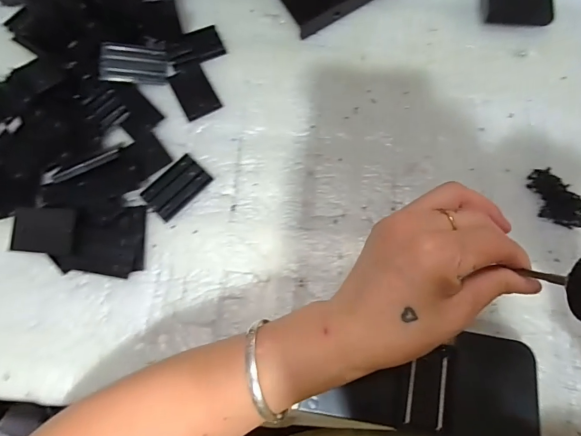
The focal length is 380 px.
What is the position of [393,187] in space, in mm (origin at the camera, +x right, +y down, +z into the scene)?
(91, -28, 327)

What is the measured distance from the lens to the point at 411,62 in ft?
1.18

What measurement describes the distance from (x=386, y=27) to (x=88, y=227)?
329mm

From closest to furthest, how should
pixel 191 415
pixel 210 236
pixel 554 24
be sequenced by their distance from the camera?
pixel 191 415, pixel 210 236, pixel 554 24

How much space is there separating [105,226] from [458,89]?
13.22 inches

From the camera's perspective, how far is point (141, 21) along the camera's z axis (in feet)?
1.20

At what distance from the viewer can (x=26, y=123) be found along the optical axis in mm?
337

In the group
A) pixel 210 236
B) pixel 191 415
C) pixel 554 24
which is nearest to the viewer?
pixel 191 415

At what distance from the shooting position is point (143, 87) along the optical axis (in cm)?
36.0

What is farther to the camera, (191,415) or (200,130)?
(200,130)

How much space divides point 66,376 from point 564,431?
370mm

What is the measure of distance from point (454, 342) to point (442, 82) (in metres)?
0.24

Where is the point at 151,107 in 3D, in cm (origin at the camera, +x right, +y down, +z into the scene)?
(-12.5, -10.1, 35.3)

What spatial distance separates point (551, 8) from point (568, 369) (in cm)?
34.2

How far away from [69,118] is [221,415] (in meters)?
0.28

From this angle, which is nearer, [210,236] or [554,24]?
[210,236]

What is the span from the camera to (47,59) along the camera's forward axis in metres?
0.36

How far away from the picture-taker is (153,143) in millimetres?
345

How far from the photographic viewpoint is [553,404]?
27.4cm

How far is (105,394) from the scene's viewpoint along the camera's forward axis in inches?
8.85

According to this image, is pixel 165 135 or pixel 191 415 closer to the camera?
pixel 191 415

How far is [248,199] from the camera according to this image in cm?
33.3

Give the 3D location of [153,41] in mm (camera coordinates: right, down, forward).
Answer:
(-130, -168, 368)
